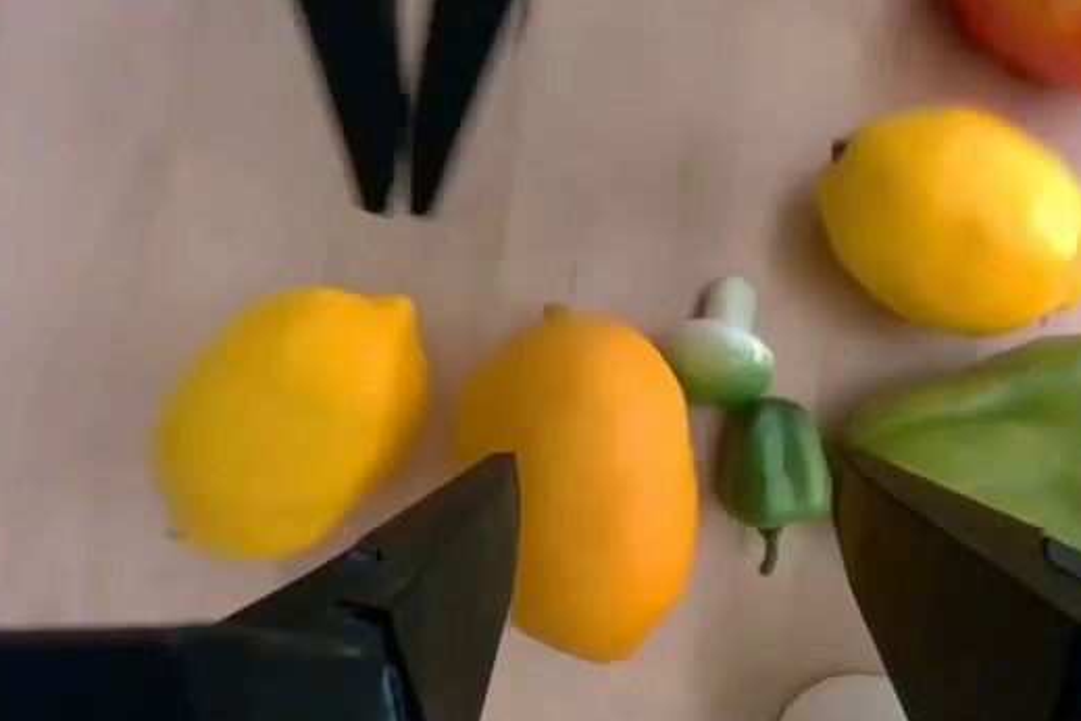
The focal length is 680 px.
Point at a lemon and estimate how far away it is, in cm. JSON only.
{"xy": [959, 219], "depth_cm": 15.1}
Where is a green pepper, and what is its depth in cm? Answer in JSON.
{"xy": [773, 469], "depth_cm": 16.7}
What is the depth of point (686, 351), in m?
0.171
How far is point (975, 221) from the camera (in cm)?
15.0
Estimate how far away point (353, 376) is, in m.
0.141
